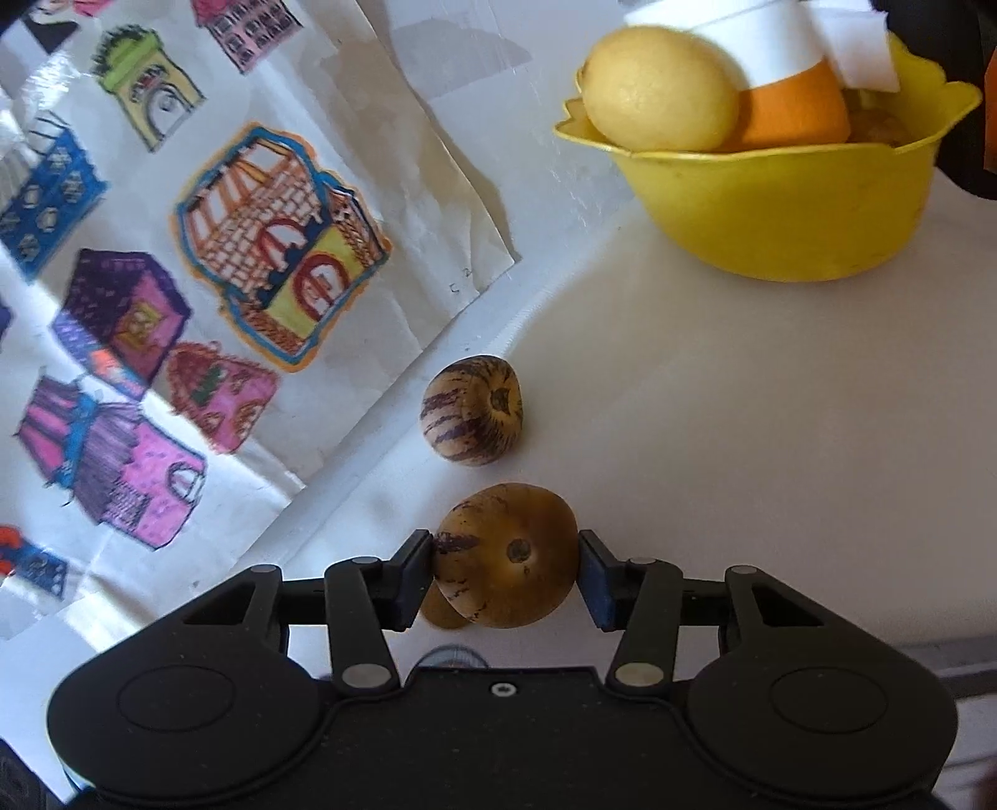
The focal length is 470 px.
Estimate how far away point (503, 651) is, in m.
0.175
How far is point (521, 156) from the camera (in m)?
0.233
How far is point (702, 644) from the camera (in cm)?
13.6
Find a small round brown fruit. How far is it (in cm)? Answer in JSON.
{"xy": [437, 617], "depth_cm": 18.0}
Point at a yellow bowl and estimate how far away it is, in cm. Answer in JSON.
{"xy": [794, 212], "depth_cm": 13.6}
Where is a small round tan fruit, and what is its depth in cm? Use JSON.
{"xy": [506, 544], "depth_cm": 12.4}
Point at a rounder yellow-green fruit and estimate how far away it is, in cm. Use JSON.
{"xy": [655, 88], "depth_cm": 11.5}
